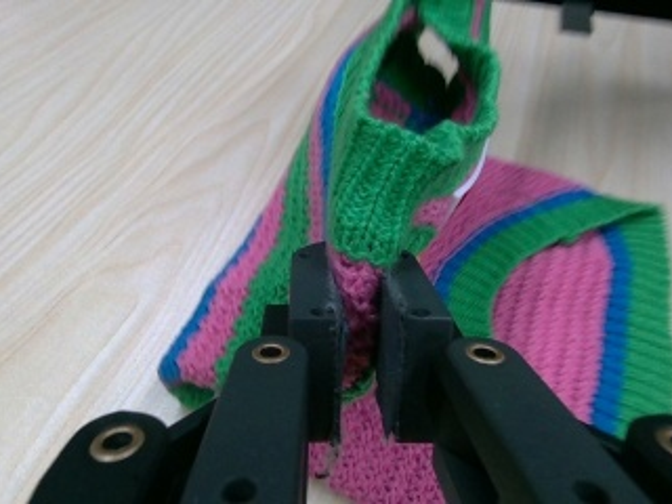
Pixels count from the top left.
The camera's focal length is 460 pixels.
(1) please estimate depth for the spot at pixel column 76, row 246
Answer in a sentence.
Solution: From the lens, the spot at pixel column 76, row 246 is about 19.0 centimeters away.
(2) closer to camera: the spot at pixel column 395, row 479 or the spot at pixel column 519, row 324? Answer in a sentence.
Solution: For the spot at pixel column 395, row 479 versus the spot at pixel column 519, row 324, closer to the camera is the spot at pixel column 395, row 479.
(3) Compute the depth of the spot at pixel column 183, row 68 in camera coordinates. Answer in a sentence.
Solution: The spot at pixel column 183, row 68 sits 28.4 centimeters from the camera.
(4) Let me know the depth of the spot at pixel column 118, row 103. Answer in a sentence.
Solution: The spot at pixel column 118, row 103 sits 25.8 centimeters from the camera.
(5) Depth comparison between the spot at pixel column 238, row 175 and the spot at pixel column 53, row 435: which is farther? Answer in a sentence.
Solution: Checking the spot at pixel column 238, row 175 against the spot at pixel column 53, row 435, the farther from the camera turns out to be the spot at pixel column 238, row 175.
